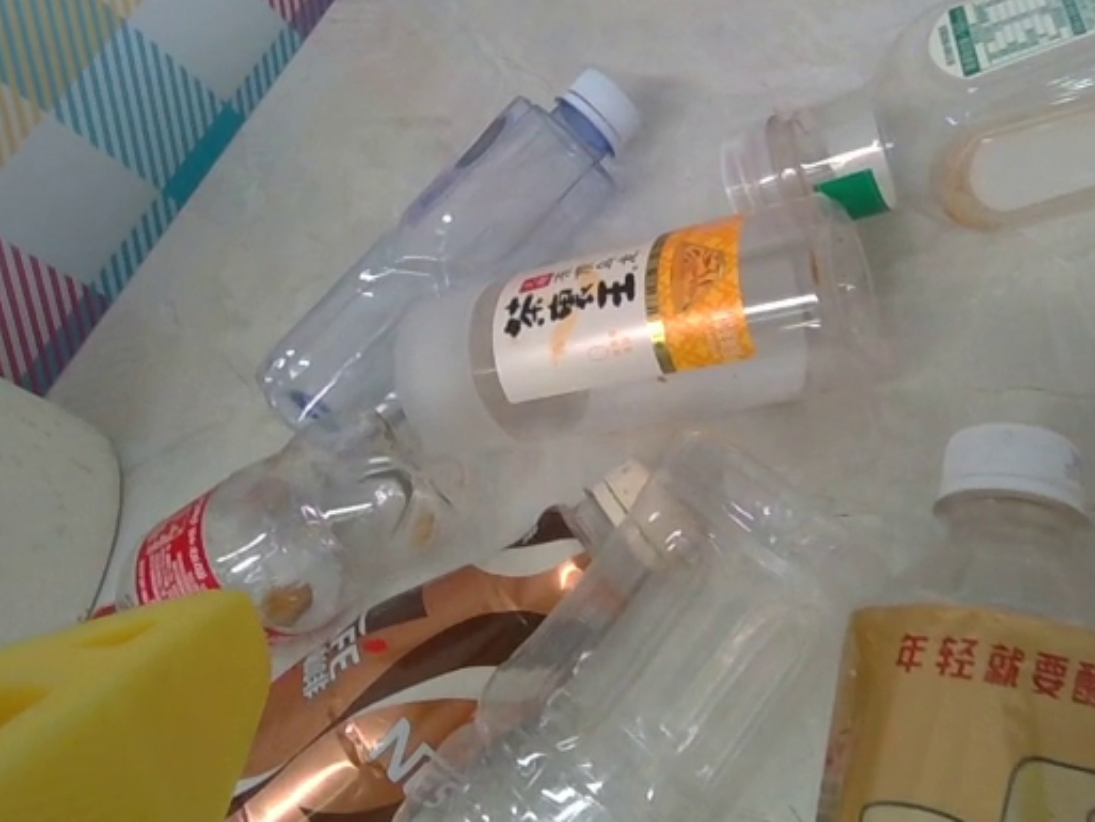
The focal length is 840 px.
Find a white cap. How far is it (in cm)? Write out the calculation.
Pixel: (1021, 460)
Edge pixels: (1011, 493), (1016, 425)
Apparent span = √((1016 - 1011)² + (493 - 425)²) = 68 px
Actual span ≈ 1.5 cm
Depth = focal length · actual span / apparent span = 840 · 1.5 / 68 = 18.5 cm
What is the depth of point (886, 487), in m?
0.237
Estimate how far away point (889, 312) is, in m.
0.266
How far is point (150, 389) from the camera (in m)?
0.459
